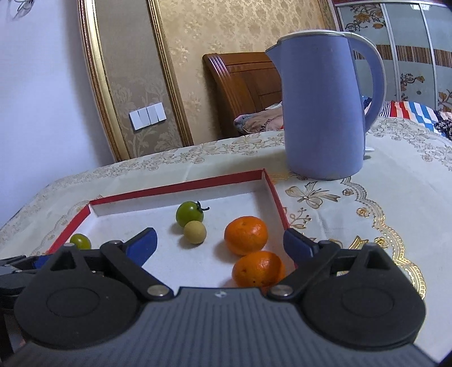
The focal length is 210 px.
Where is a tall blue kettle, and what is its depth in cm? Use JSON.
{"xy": [327, 125], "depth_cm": 27.8}
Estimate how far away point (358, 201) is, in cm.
23.8
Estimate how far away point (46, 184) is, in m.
0.76
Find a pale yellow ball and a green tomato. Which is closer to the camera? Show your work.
Pale yellow ball: at (195, 232), depth ≈ 23.4 cm
Green tomato: at (189, 211), depth ≈ 25.8 cm
Compare the depths: 23.4 < 25.8
Closer to the camera: pale yellow ball
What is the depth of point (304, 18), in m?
1.62
